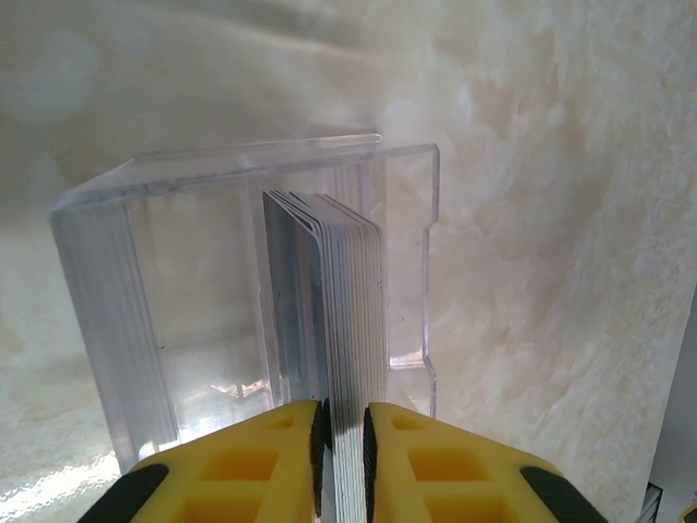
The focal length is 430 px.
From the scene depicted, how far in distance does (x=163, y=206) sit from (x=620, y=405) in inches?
18.48

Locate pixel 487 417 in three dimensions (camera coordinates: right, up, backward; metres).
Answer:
(0.093, -0.097, -0.271)

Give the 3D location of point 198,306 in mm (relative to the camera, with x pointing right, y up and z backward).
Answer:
(-47, -14, -140)

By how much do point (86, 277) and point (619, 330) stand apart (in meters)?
0.410

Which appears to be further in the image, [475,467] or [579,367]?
[579,367]

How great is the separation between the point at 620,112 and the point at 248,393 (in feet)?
0.974

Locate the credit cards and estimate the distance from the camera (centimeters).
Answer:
(349,283), 8.5 centimeters

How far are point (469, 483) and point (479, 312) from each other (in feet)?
0.620

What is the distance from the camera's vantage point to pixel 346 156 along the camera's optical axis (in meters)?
0.163

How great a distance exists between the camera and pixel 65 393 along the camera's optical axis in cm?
12.4

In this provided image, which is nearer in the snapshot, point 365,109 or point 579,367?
point 365,109

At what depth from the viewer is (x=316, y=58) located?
147 mm

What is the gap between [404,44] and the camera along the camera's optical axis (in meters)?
0.167

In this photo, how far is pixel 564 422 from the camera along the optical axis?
34.7 centimetres

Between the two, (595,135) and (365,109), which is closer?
(365,109)

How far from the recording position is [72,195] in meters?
0.114

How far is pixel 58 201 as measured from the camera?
0.368 feet

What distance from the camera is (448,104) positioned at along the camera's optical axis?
189 millimetres

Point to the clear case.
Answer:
(98, 283)
